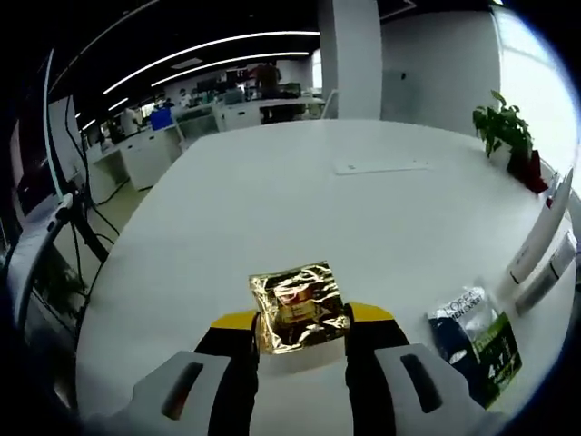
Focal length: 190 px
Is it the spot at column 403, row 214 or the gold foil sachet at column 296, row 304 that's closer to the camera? the gold foil sachet at column 296, row 304
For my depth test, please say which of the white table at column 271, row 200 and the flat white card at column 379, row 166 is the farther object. the flat white card
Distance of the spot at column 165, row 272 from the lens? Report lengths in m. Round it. 0.20 m
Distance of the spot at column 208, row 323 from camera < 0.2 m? yes
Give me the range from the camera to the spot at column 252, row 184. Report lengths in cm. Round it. 35 cm
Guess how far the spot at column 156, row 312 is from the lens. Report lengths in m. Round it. 0.15 m
